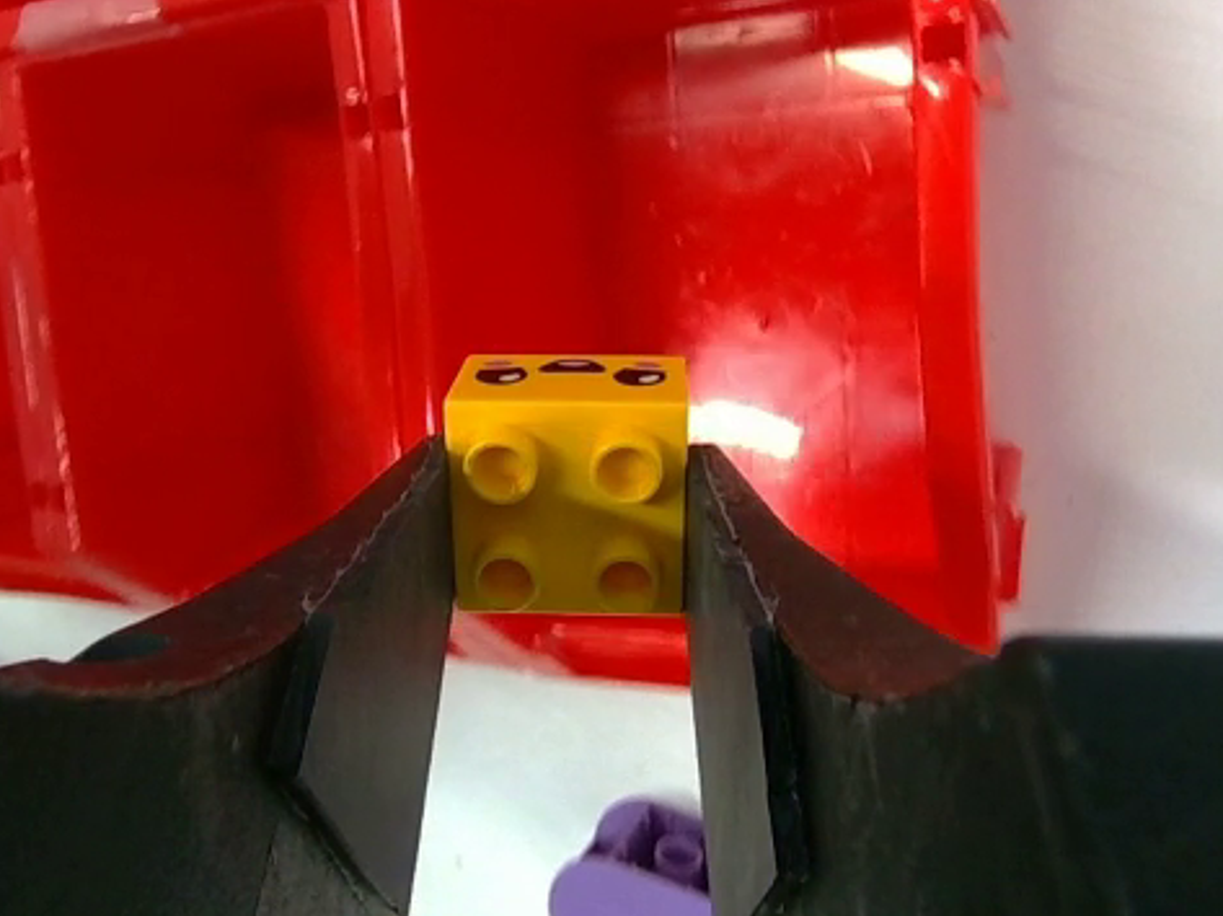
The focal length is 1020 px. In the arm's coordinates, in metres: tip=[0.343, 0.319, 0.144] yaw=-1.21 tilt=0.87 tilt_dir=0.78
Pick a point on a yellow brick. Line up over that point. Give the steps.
Yellow brick: pixel (567, 446)
Spot straight below the gripper: (571, 464)
Error right in the image ~ 0.008 m
Error up in the image ~ 0.007 m
Image right, in the arm's axes = (cos(yaw), sin(yaw)) = (cos(-1.21), sin(-1.21)) = (0.353, -0.936)
Image up, in the arm's axes = (-sin(yaw), cos(yaw)) = (0.936, 0.353)
Move = error right * image right + error up * image up = 0.008 * (0.353, -0.936) + 0.007 * (0.936, 0.353) = (0.009, -0.005) m
New position = tip + move = (0.343, 0.319) + (0.009, -0.005) = (0.352, 0.314) m
Distance to move = sqrt(0.009**2 + (-0.005)**2) = 0.010 m
Lined up before the move (within 0.02 m)? 0.010 < 0.02, so yes
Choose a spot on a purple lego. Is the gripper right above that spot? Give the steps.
Purple lego: pixel (629, 901)
Spot straight below the gripper: (571, 464)
Error right in the image ~ -0.038 m, after correcting for the viewing angle (in raw pixels, the point is right of the landing spot)
Error up in the image ~ -0.143 m
Image right, in the arm's axes = (cos(yaw), sin(yaw)) = (cos(-1.21), sin(-1.21)) = (0.353, -0.936)
Image up, in the arm's axes = (-sin(yaw), cos(yaw)) = (0.936, 0.353)
Move = error right * image right + error up * image up = -0.038 * (0.353, -0.936) + (-0.143) * (0.936, 0.353) = (-0.147, -0.015) m
New position = tip + move = (0.343, 0.319) + (-0.147, -0.015) = (0.196, 0.304) m
Distance to move = sqrt((-0.147)**2 + (-0.015)**2) = 0.148 m
Lined up (within 0.02 m)? 0.148 >= 0.02, so no
